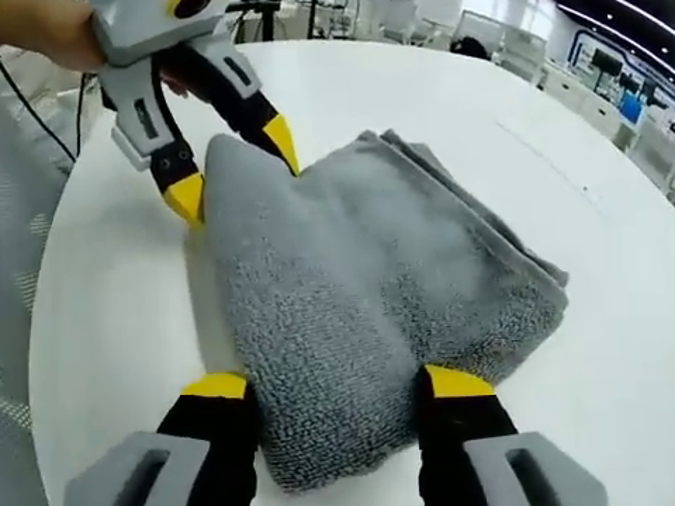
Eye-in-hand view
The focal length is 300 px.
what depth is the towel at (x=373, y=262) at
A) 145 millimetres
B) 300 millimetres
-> A) 145 millimetres
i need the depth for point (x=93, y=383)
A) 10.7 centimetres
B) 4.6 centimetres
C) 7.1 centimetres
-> A) 10.7 centimetres
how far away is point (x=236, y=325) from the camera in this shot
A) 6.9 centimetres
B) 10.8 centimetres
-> B) 10.8 centimetres
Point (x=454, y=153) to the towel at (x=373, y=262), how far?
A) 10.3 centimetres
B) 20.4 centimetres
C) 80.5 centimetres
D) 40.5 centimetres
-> B) 20.4 centimetres
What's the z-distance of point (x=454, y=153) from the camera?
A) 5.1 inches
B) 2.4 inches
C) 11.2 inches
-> C) 11.2 inches
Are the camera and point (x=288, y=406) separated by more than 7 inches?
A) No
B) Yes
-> A) No
